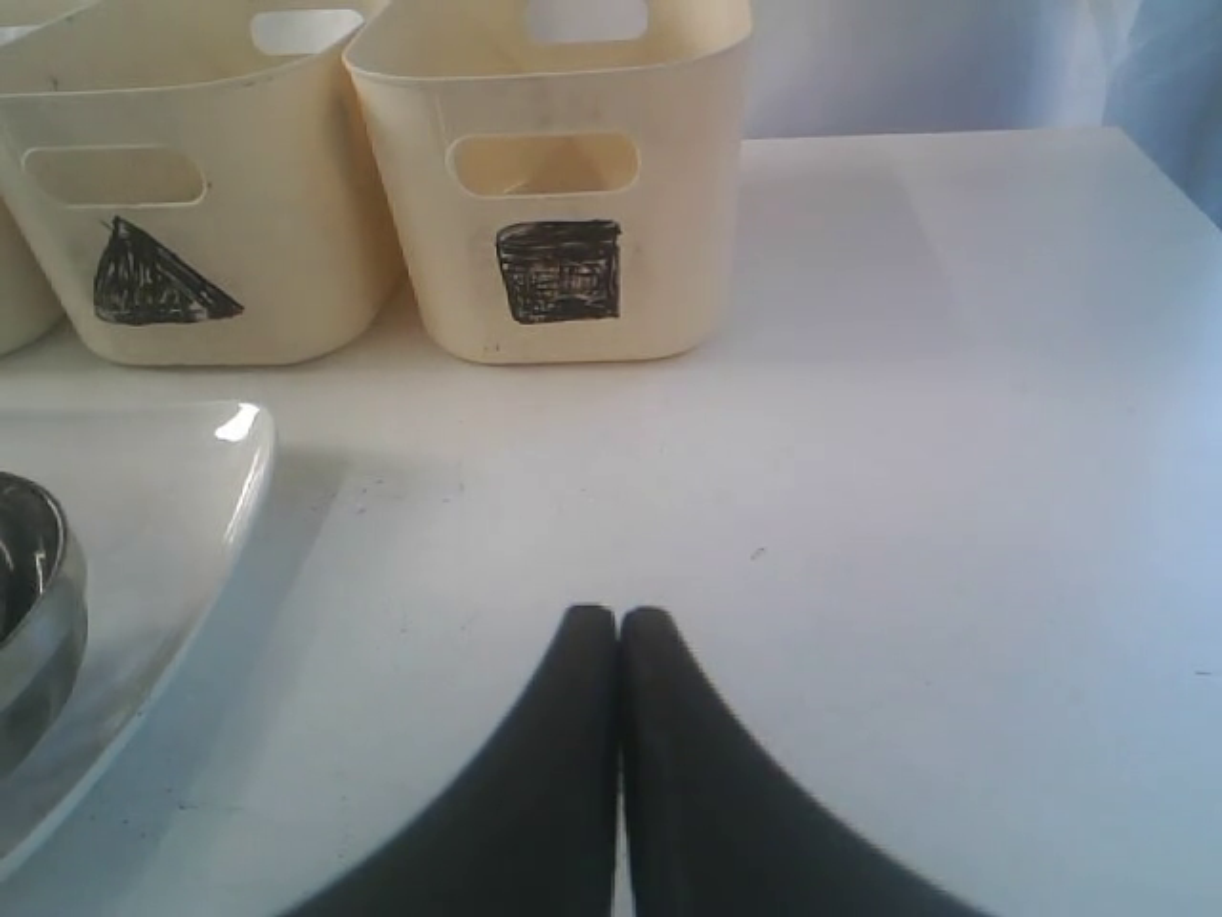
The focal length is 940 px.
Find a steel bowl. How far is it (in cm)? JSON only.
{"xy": [44, 621], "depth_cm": 26.0}
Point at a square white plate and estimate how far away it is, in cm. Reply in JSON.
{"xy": [159, 488], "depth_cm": 38.7}
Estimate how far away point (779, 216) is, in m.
0.564
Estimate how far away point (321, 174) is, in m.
0.416
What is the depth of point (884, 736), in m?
0.273
